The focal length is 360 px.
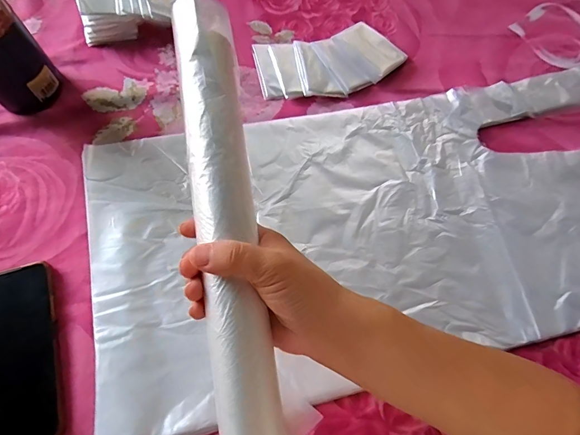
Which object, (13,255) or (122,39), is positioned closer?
(13,255)

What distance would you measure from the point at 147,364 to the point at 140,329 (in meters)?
0.033

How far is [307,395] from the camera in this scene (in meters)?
0.332

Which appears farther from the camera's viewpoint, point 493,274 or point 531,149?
point 531,149

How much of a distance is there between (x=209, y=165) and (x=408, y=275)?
0.248 metres

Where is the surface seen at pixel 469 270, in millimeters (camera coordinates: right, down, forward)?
(193, 57, 386)

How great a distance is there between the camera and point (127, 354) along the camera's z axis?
0.331 m

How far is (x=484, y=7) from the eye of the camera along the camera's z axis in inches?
21.19

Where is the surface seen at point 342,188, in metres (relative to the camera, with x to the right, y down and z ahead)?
(0.059, -0.033, 0.410)

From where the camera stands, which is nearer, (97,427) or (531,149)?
(97,427)

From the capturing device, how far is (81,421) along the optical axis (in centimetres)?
31.6

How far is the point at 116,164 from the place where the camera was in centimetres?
40.1

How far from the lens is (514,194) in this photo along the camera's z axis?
417 millimetres

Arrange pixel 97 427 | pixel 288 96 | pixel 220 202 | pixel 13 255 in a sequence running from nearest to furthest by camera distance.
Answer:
pixel 220 202 → pixel 97 427 → pixel 13 255 → pixel 288 96

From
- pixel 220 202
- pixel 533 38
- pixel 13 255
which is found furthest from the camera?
pixel 533 38

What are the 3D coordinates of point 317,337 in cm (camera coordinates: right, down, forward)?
(1.7, 7.6, 22.8)

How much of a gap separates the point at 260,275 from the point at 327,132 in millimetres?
270

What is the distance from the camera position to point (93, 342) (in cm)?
34.0

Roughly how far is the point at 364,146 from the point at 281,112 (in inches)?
4.39

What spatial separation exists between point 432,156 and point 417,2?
265mm

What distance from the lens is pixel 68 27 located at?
1.585 ft

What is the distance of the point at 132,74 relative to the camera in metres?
0.454

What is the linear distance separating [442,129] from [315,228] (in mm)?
209
